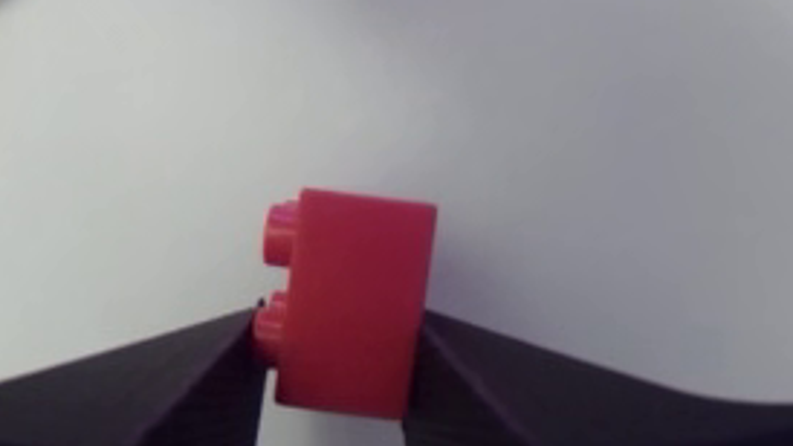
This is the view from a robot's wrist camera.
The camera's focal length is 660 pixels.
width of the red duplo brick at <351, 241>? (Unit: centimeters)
2.0 cm
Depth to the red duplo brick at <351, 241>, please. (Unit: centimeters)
8.9 cm
